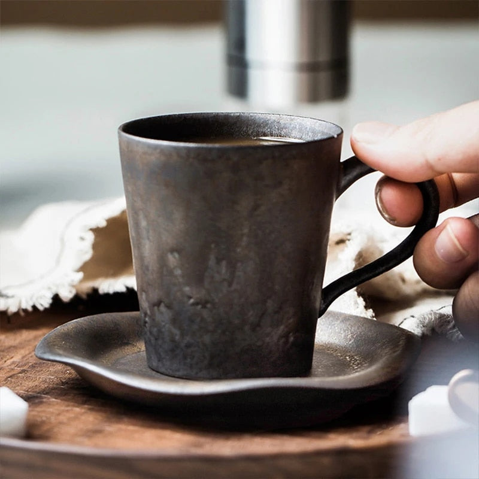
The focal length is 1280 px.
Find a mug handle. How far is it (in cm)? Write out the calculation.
Location: (392, 255)
Endpoints: (320, 315), (421, 181)
Span in pixels = sqrt((421 - 320)**2 + (315 - 181)**2) = 168 px
Physical span ~ 5.3 cm
Depth = focal length * physical span / span in pixels = 1280 * 5.3 / 168 = 40.4 cm
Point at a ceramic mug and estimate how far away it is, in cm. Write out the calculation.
Location: (238, 237)
Endpoints: (229, 376), (245, 112)
Span in pixels = sqrt((245 - 229)**2 + (376 - 112)**2) = 264 px
Physical span ~ 7.8 cm
Depth = focal length * physical span / span in pixels = 1280 * 7.8 / 264 = 37.8 cm
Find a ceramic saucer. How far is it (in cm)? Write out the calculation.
Location: (241, 401)
Endpoints: (38, 356), (403, 377)
Span in pixels = sqrt((403 - 38)**2 + (377 - 356)**2) = 366 px
Physical span ~ 10.6 cm
Depth = focal length * physical span / span in pixels = 1280 * 10.6 / 366 = 37.1 cm
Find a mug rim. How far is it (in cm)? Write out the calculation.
Location: (231, 115)
Endpoints: (118, 127), (342, 129)
Span in pixels = sqrt((342 - 118)**2 + (129 - 127)**2) = 224 px
Physical span ~ 7.0 cm
Depth = focal length * physical span / span in pixels = 1280 * 7.0 / 224 = 40.0 cm
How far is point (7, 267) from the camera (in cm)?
49.9
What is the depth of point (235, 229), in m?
0.367
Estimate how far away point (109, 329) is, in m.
0.429
